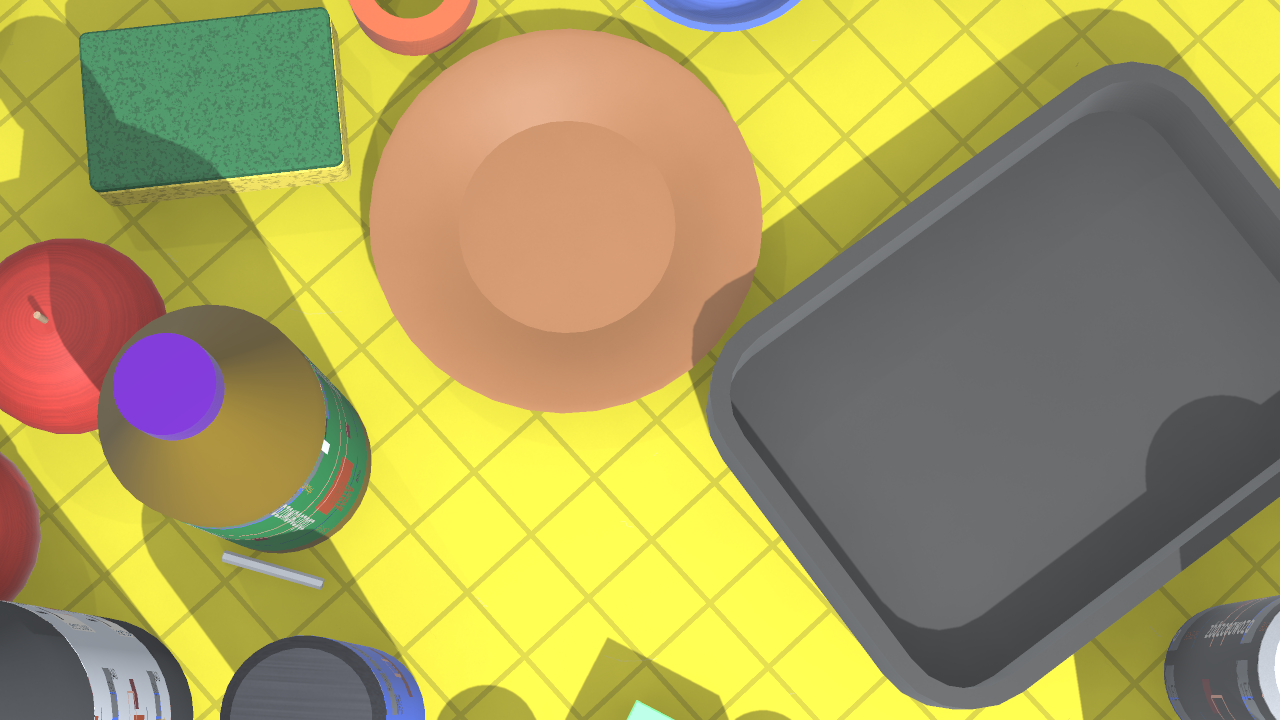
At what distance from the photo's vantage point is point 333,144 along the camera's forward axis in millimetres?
820

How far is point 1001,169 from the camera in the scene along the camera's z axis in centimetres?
83.2

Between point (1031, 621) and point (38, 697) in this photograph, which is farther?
point (1031, 621)

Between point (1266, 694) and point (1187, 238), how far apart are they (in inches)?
8.58

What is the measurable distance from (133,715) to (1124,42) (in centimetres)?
45.7

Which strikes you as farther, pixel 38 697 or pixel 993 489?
pixel 993 489

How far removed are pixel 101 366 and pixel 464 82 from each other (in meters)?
0.178

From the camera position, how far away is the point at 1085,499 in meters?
0.826

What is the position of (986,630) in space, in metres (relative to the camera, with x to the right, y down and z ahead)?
(0.131, 0.102, 0.818)

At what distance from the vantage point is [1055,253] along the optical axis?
841mm

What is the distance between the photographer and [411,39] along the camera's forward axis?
83.8cm

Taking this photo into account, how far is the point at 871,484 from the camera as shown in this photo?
82.7cm

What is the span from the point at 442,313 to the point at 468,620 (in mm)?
117

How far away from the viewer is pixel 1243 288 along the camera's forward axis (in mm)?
839

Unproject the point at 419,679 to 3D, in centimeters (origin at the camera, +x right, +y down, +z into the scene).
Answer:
(-8.3, 12.1, 81.8)

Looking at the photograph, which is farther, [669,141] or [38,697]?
[669,141]

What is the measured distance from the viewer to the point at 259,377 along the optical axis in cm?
66.7
